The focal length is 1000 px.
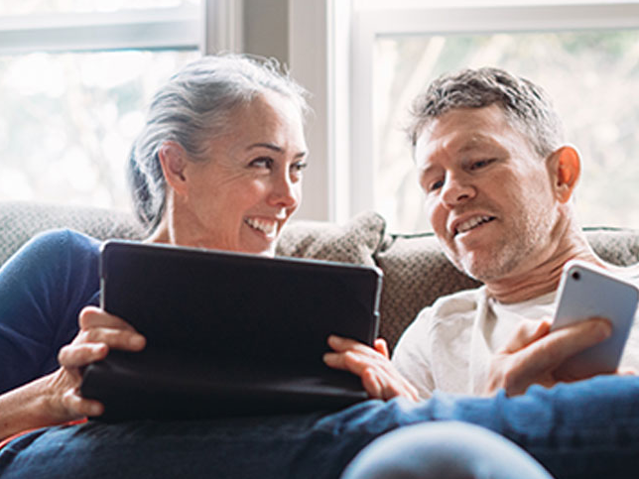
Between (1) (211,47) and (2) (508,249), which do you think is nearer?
(2) (508,249)

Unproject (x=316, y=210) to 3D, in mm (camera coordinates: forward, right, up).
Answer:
(2349, -7, 68)

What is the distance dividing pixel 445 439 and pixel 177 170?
0.96 m

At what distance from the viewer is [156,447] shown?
1028 mm

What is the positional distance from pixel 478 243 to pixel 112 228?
719 mm

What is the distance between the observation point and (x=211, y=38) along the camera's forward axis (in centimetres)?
240

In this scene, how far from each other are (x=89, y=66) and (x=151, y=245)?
1.66 metres

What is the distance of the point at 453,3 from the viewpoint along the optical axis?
8.06 feet

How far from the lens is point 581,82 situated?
7.85 feet

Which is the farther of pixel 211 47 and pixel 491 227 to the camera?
pixel 211 47

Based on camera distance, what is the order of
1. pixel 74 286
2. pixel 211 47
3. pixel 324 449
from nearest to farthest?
pixel 324 449 < pixel 74 286 < pixel 211 47

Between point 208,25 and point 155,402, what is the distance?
1.51 metres

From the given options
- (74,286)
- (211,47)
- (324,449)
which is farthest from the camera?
(211,47)

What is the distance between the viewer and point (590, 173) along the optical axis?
238 cm

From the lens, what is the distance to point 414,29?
2.46 meters

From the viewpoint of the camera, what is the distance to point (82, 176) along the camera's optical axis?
2.61 metres

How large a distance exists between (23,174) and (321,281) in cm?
177

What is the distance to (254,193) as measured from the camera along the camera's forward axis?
63.4 inches

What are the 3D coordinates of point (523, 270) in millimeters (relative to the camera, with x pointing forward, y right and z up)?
(1664, 343, -52)

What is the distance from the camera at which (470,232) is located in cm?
164

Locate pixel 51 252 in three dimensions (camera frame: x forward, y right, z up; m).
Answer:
(1.51, -0.40, -0.02)

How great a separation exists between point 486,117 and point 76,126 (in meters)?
1.31
